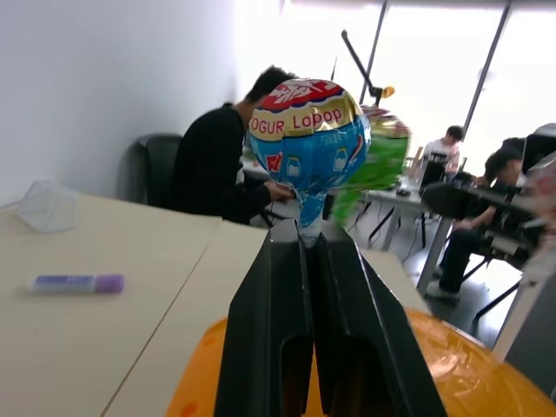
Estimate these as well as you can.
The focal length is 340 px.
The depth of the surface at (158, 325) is 42.7 centimetres.
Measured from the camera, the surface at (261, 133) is 9.8 centimetres away.
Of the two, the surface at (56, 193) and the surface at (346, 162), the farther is the surface at (56, 193).
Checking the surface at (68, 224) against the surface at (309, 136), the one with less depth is the surface at (309, 136).
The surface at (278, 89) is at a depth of 10.5 centimetres.
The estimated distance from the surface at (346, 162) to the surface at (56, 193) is 80.6 centimetres.
